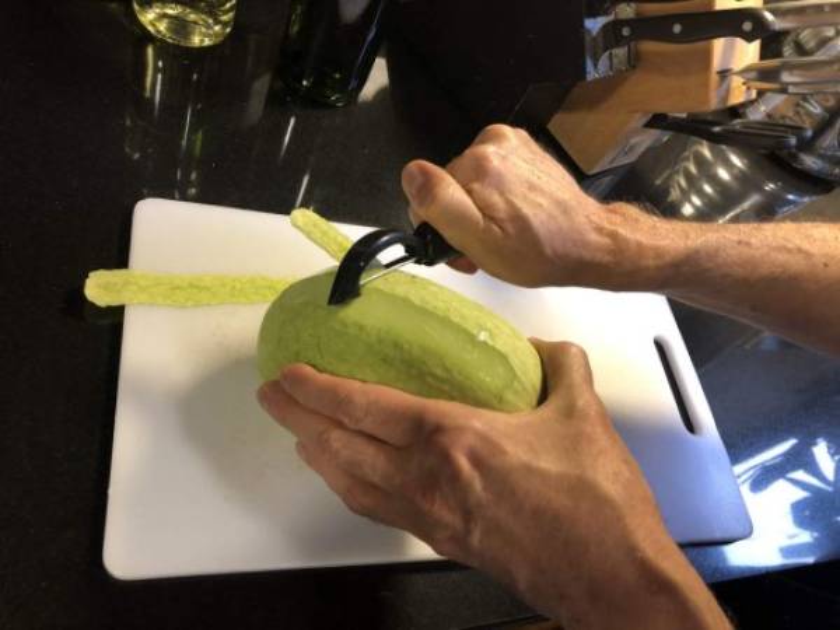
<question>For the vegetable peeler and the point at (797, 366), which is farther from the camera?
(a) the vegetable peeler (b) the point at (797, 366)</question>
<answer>b</answer>
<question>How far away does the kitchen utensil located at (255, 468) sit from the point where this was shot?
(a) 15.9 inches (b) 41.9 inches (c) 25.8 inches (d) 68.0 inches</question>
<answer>c</answer>
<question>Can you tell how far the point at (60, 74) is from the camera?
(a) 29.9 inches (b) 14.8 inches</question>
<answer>a</answer>
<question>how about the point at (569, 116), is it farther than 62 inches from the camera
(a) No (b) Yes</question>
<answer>a</answer>
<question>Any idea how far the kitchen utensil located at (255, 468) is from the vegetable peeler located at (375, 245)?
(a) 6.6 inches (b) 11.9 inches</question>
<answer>a</answer>
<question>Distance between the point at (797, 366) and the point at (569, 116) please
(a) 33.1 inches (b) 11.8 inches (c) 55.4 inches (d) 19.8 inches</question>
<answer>b</answer>
